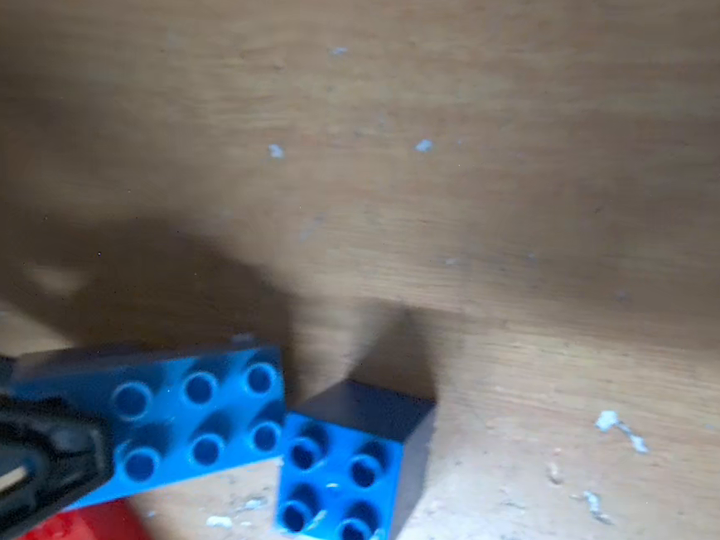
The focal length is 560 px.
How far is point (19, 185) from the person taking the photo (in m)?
0.215

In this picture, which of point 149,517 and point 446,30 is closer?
point 446,30

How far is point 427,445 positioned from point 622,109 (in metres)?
0.102

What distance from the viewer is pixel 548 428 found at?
6.06 inches

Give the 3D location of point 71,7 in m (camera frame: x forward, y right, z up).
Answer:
(0.205, -0.089, 0.075)

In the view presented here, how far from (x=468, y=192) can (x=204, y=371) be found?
0.278 ft

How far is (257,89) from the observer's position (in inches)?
7.20

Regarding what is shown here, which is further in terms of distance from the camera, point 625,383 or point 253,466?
point 253,466

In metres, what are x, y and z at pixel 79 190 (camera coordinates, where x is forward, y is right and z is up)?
(0.207, -0.091, 0.023)

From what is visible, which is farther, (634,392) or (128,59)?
(128,59)

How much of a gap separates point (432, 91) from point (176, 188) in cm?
8.7

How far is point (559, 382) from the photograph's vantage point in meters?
0.153

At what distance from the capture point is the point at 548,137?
0.501ft

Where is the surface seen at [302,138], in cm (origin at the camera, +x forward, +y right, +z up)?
(17.8, -1.5, 3.6)

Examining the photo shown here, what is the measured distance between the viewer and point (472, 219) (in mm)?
161

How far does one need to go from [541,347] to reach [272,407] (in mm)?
78

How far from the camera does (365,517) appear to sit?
0.131 metres

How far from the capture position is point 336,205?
175 mm

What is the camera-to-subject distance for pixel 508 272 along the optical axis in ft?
0.516

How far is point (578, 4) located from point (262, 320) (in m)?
0.125

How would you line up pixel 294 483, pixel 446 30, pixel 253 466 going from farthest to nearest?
pixel 253 466
pixel 446 30
pixel 294 483

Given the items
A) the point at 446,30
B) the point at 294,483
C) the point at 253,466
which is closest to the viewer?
the point at 294,483
